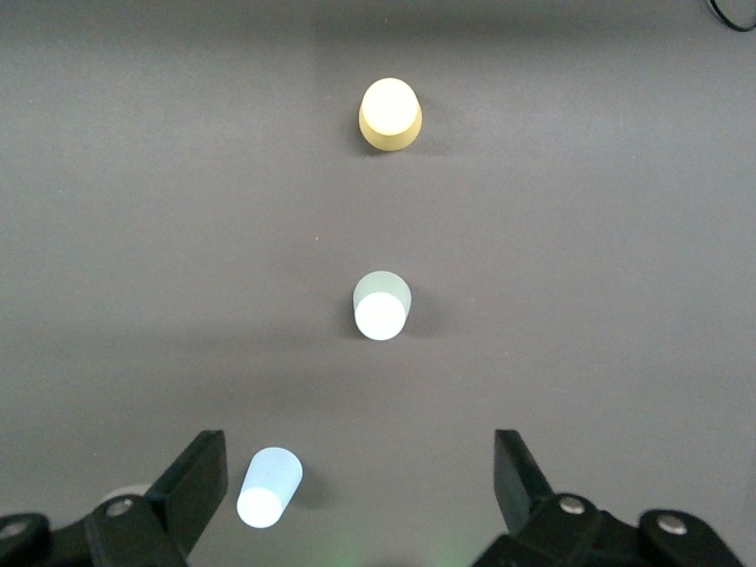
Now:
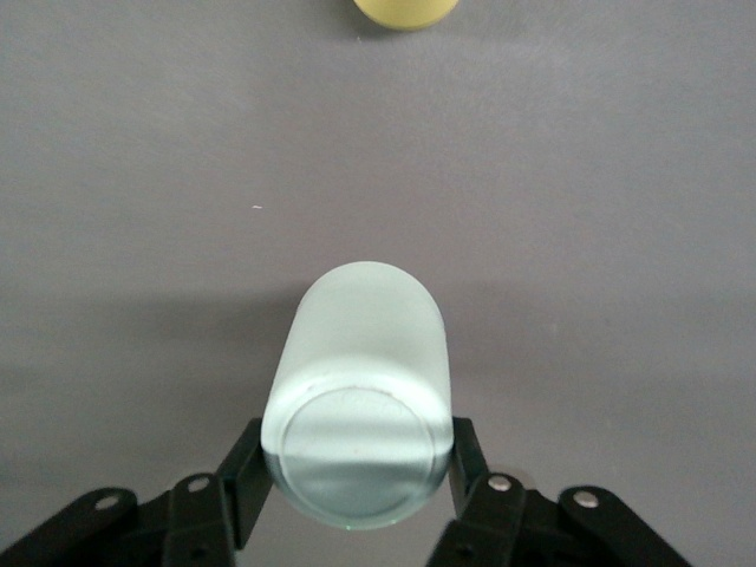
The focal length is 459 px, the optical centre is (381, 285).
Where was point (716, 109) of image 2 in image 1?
[548, 186]
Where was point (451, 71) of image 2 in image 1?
[413, 170]
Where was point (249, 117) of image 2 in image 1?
[313, 194]
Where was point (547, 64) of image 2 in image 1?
[461, 166]
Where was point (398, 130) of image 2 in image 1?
[387, 200]
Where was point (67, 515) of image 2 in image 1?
on the gripper
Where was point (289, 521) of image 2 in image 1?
[332, 411]
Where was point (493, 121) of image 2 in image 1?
[435, 194]
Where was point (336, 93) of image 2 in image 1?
[356, 182]
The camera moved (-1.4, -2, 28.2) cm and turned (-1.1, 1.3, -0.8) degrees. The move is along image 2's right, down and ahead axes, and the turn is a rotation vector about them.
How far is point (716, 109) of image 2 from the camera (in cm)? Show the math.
Same point in image 1: (548, 186)
Lens distortion: small
Without the rotation = (548, 186) rotated by (1.1, -1.3, 0.8) degrees = (538, 180)
Shift in x = 538 - 716 = -178 px
Pixels from centre = 538 - 381 = 157 px
Depth = (focal length · move right - pixels from centre · move ahead) / shift = (459 · (-1.4) - 157 · 28.2) / (-178) = (-642.6 - 4427.4) / (-178) = -5070 / (-178) = 28.5 cm
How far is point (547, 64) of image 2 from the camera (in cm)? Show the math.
Same point in image 1: (461, 166)
Lens distortion: small
Without the rotation = (461, 166) rotated by (1.1, -1.3, 0.8) degrees = (452, 158)
Shift in x = 452 - 547 = -95 px
Pixels from centre = 452 - 381 = 71 px
Depth = (focal length · move right - pixels from centre · move ahead) / shift = (459 · (-1.4) - 71 · 28.2) / (-95) = (-642.6 - 2002.2) / (-95) = -2644.8 / (-95) = 27.8 cm
